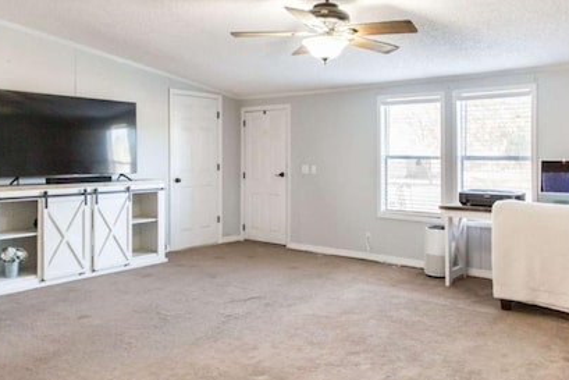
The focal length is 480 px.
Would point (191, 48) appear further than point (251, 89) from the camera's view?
No

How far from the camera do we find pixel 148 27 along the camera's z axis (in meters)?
4.73

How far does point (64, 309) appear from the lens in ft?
14.0

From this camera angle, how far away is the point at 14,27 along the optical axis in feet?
17.0

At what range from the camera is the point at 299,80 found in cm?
610

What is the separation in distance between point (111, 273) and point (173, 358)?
8.56ft

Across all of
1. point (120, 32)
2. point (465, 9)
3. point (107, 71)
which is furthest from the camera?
point (107, 71)

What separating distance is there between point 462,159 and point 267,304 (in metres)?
2.74

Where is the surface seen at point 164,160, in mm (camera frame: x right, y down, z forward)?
(-1619, -403, 6623)

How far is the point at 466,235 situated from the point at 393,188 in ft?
3.59

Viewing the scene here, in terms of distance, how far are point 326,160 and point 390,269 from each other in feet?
5.87

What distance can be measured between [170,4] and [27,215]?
283 centimetres

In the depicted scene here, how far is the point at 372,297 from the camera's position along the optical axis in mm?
4472

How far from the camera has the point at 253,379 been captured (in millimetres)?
2859

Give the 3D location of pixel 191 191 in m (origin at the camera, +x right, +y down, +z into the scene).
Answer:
(-1.33, 0.01, 6.97)

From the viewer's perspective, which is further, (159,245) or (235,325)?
(159,245)

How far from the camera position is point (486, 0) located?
3315mm

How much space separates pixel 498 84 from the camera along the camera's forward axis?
16.3ft

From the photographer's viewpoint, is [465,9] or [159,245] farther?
[159,245]

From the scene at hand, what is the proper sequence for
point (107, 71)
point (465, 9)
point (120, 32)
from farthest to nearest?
point (107, 71), point (120, 32), point (465, 9)

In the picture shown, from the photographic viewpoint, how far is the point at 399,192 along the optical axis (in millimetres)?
5885

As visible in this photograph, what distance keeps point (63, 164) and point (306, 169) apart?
3.08 meters

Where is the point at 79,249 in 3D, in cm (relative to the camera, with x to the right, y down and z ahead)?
(-217, 63, 527)
